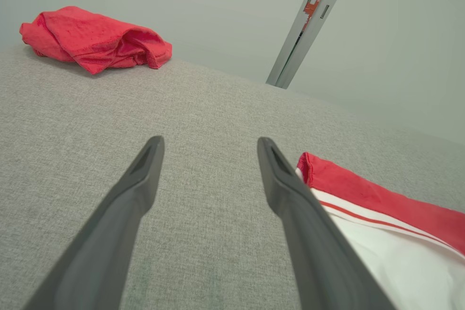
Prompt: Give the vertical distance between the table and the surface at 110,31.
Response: 4.8 centimetres

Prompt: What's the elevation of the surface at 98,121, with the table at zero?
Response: 0.0 centimetres

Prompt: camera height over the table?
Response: 17.9 centimetres

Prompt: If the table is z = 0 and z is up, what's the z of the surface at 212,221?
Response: 0.0 centimetres

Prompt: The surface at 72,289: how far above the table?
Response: 11.2 centimetres

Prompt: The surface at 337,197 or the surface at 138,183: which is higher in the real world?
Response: the surface at 138,183

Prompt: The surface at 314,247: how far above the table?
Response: 12.3 centimetres

